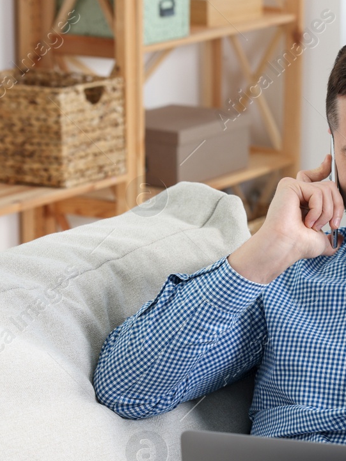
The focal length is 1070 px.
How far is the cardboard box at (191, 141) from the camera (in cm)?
308.8
